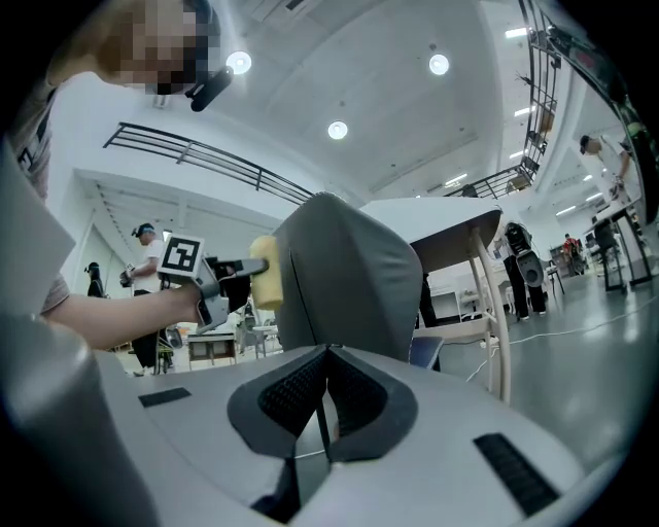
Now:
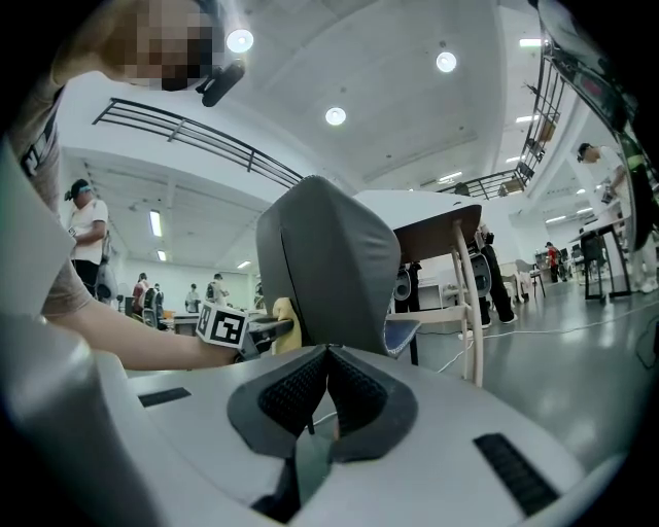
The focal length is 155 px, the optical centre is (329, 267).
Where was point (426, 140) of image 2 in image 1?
[428, 145]
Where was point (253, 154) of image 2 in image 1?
[261, 173]
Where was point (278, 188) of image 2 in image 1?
[287, 205]
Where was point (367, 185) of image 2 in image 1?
[373, 196]
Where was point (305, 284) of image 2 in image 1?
[320, 309]
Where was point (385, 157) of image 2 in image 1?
[389, 167]
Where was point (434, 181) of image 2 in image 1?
[440, 186]
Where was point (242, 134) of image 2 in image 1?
[249, 154]
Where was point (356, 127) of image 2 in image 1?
[358, 139]
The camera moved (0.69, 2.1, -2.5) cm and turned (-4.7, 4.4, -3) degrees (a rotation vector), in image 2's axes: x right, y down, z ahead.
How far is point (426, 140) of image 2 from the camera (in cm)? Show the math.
In image 1: (428, 145)
Lens distortion: too large to triangulate
Depth by eye: about 454.3 cm
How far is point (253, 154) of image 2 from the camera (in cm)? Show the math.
In image 1: (261, 173)
Lens distortion: too large to triangulate
Depth by eye: about 263.5 cm
